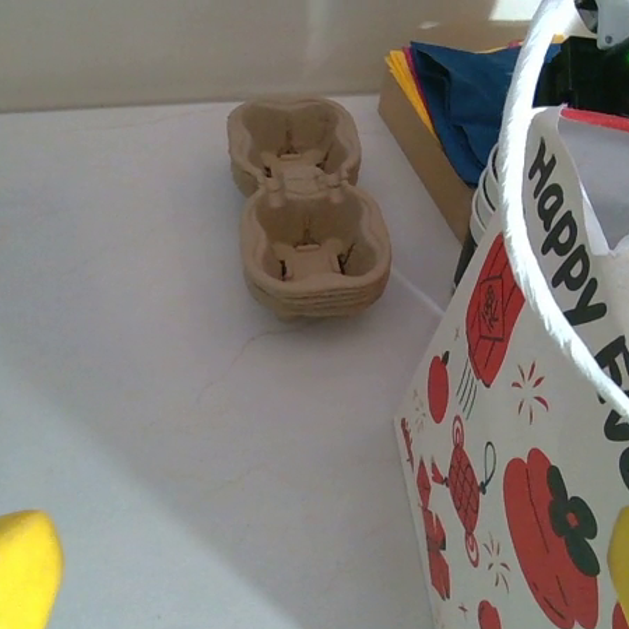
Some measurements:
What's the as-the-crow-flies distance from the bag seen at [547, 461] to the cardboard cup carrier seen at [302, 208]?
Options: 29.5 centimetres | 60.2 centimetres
29.5 centimetres

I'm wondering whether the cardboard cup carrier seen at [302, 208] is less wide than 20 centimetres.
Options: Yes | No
Yes

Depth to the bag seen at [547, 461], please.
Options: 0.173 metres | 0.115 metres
0.173 metres

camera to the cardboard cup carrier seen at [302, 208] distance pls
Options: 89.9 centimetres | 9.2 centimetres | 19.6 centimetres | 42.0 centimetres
42.0 centimetres

